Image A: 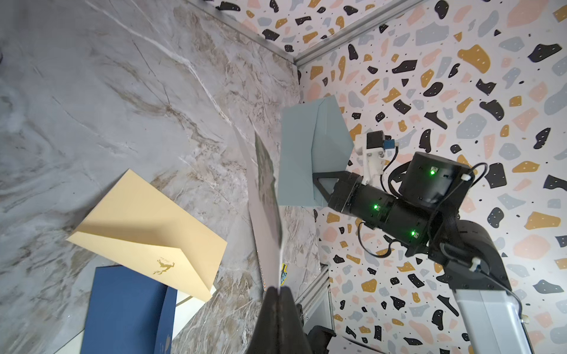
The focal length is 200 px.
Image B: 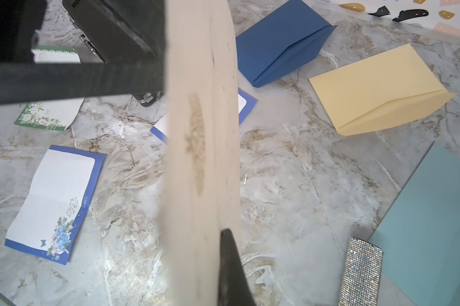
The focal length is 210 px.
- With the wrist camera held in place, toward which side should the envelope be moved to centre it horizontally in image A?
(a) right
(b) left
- a
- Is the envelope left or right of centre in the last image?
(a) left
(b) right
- b
